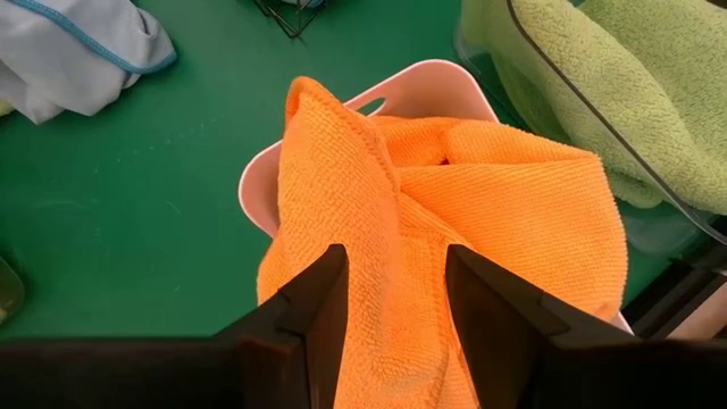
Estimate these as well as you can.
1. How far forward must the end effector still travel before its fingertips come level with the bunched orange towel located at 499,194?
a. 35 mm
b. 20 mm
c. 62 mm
c. 62 mm
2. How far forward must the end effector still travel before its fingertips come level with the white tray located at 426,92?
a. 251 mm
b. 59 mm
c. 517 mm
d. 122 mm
d. 122 mm
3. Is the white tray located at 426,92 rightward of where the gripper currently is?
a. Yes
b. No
a. Yes
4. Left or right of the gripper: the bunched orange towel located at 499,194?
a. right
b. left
a. right
